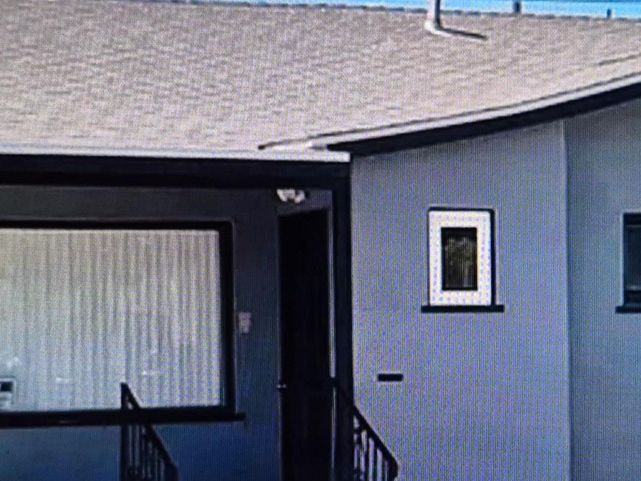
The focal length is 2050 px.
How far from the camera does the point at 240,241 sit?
50.1 ft

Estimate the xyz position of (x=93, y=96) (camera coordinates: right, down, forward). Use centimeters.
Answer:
(-163, -104, 1503)

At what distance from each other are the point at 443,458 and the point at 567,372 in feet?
3.65

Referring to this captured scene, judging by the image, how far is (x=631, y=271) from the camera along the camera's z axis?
586 inches

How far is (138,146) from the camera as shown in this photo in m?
13.4

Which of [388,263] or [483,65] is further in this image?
[483,65]

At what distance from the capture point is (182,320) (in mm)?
15170

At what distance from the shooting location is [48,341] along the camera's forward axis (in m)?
14.8

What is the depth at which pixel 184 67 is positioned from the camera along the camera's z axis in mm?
16203

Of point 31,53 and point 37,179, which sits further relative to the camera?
point 31,53

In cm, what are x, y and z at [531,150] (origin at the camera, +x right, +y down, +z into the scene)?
(148, -64, 1431)

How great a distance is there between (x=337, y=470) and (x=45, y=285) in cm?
264

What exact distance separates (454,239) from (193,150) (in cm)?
197

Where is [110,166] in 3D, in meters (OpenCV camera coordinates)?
(-1.32, -0.47, 13.13)

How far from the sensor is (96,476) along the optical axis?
1470 centimetres

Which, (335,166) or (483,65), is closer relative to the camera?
(335,166)

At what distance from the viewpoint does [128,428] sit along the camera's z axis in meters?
14.0

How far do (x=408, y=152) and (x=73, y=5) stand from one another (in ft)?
15.7

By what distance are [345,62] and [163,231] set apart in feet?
8.40

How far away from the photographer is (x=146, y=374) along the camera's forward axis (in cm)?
1505

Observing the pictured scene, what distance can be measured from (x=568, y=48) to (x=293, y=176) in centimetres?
465
